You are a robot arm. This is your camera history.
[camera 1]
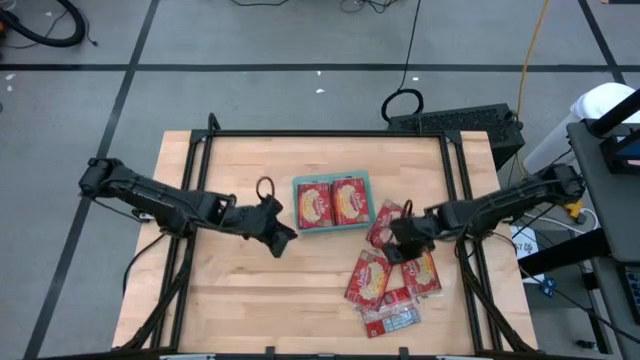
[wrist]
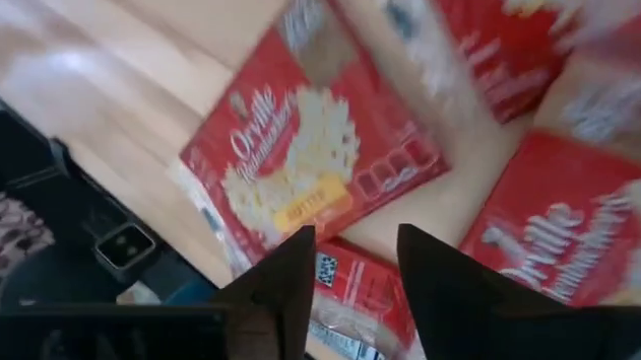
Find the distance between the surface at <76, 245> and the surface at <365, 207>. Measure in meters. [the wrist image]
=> ~1.245 m.
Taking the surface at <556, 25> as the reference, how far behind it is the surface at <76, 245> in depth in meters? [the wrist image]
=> ~0.976 m.
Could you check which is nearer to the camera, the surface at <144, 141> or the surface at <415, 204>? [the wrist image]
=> The surface at <415, 204>.
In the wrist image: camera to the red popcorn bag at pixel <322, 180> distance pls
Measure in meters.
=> ~0.181 m.
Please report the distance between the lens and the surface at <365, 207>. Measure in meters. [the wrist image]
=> ~0.175 m.
